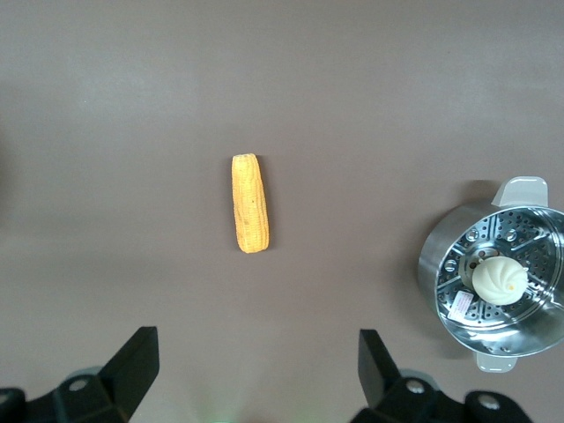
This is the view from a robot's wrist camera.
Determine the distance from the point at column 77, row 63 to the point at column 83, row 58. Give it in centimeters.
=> 1.2 cm
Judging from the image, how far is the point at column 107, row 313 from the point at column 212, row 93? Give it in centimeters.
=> 42.9 cm
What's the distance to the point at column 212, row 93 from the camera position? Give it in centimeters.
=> 52.7 cm
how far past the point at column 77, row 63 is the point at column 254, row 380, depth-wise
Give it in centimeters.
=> 10.7 cm
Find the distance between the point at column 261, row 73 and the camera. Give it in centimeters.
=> 51.8 cm
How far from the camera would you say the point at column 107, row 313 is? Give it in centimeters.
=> 61.1 cm
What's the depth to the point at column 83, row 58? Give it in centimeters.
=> 52.2 cm
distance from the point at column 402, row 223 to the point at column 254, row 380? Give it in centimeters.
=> 39.2 cm
